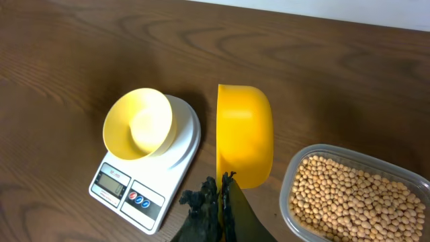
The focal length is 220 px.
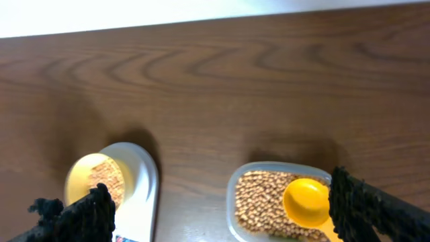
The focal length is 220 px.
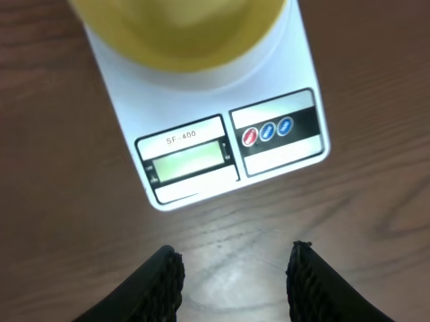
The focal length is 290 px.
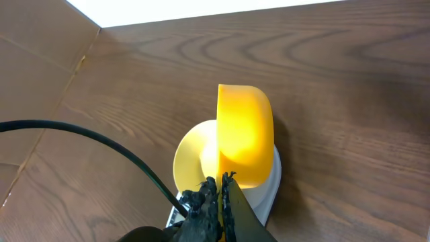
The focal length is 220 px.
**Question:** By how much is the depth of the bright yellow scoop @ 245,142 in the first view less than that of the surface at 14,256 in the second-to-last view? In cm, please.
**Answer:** 13.6

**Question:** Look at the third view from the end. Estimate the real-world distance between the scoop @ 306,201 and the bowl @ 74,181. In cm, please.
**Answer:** 39.4

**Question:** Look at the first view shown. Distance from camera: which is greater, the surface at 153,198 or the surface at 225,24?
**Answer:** surface at 225,24

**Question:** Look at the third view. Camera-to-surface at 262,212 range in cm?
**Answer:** 25.3

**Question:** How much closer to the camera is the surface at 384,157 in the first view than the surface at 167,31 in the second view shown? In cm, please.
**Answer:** 14.9

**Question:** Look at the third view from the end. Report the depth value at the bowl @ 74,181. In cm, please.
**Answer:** 39.3

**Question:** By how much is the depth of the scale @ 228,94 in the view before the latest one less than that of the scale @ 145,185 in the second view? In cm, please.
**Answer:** 18.0

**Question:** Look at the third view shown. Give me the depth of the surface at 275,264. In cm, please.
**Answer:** 26.0

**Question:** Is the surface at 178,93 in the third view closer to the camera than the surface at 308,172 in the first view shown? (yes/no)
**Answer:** Yes

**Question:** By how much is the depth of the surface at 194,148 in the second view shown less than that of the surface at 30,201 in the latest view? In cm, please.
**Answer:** 24.6

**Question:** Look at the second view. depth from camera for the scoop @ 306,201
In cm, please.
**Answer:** 31.5

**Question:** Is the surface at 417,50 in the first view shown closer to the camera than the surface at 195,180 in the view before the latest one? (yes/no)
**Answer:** No

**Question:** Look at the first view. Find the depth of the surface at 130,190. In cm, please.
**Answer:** 36.3

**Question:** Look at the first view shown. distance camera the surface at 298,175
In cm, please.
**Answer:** 28.0

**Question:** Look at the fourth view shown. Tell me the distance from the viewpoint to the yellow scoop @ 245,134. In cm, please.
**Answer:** 11.5

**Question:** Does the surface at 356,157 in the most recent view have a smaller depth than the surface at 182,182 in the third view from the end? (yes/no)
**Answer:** Yes

